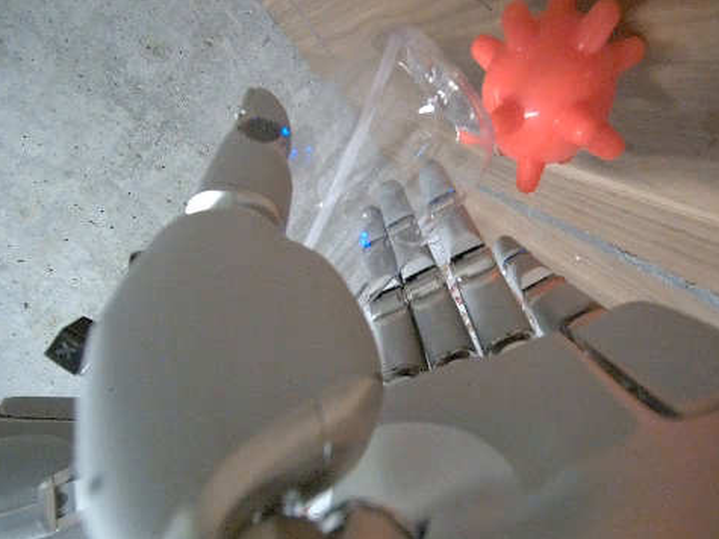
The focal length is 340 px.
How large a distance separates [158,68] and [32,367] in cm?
65.2

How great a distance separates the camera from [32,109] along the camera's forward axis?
2.036ft

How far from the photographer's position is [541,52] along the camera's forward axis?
0.367 feet

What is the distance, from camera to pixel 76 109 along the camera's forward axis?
2.080ft

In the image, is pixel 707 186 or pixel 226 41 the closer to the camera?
pixel 707 186

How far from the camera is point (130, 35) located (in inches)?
24.17

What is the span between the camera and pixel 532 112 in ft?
0.39

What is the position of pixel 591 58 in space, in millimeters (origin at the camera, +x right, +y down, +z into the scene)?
(78, -65, 109)

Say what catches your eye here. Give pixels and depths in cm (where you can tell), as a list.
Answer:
- stress ball (559, 77): 11.2 cm
- bottle (410, 103)

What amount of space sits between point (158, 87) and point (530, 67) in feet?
2.36

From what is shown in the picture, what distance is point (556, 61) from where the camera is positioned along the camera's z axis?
0.11m

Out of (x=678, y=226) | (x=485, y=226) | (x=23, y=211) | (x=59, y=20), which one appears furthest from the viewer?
(x=23, y=211)

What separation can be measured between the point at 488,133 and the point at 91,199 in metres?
0.80

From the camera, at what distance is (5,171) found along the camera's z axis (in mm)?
644

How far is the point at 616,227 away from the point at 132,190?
795 millimetres

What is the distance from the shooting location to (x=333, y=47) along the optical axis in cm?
46.0

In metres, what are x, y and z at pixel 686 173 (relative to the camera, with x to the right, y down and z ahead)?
(0.148, -0.040, 0.141)

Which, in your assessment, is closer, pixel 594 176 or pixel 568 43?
pixel 568 43
